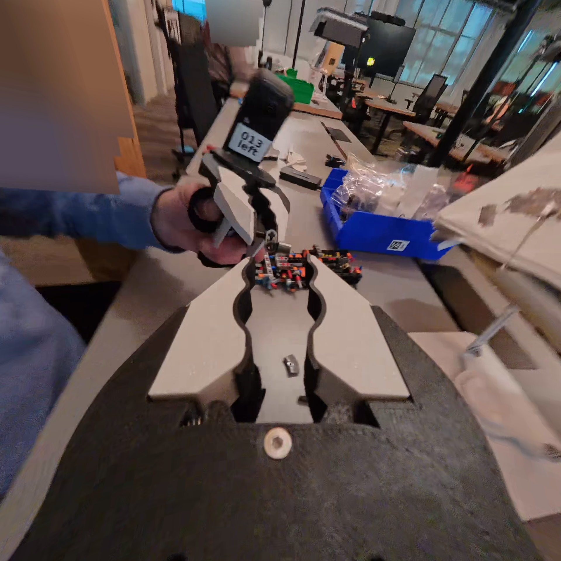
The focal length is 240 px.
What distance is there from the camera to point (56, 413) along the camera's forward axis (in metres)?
0.241

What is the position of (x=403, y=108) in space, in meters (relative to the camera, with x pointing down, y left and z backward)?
(-2.660, -1.901, -3.641)

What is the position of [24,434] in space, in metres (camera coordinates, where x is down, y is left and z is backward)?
(0.142, 0.235, -0.217)

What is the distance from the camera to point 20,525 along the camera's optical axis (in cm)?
18.8

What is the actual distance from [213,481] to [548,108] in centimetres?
100.6

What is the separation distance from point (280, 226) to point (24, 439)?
0.303m

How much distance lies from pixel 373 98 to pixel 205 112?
4.132 meters

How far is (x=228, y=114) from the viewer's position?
120.3 cm

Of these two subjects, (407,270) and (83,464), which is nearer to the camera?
(83,464)

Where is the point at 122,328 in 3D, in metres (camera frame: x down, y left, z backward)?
(0.064, 0.212, -0.316)

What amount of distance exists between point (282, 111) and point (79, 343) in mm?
383

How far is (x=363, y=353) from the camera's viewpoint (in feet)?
0.243

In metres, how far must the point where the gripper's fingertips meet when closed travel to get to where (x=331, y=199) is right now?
0.475

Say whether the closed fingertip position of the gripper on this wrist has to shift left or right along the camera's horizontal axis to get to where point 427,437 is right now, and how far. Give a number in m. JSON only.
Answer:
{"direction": "right", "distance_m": 0.033}

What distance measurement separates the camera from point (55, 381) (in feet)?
0.833

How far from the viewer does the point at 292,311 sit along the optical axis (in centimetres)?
39.1

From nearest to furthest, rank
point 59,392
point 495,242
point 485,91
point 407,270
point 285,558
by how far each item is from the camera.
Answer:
1. point 285,558
2. point 59,392
3. point 495,242
4. point 407,270
5. point 485,91

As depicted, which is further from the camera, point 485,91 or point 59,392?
point 485,91

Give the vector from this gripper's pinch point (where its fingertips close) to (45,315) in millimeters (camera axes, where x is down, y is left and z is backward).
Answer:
(55, 270, -118)

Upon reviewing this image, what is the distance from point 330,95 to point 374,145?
1.727 m

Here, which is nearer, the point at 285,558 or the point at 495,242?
the point at 285,558

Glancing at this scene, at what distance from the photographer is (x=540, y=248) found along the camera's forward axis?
0.251m

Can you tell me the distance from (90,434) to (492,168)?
98.32 inches

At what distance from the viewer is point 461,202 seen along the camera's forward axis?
1.198 ft

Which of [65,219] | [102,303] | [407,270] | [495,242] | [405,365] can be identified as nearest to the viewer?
[405,365]

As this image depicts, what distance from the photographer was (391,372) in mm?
68

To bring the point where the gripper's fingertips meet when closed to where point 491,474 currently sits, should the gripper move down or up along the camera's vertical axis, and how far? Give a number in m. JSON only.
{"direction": "down", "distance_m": 0.055}
